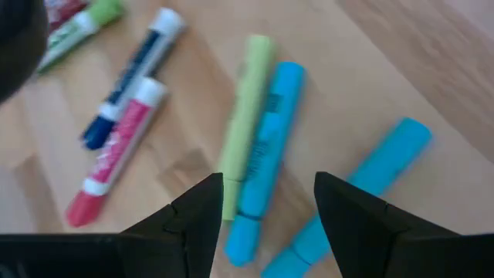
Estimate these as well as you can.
The estimated length of the pink marker @ (85, 208) is 12 centimeters.
The distance between the lens and the pink marker @ (85, 208) is 18 centimeters.
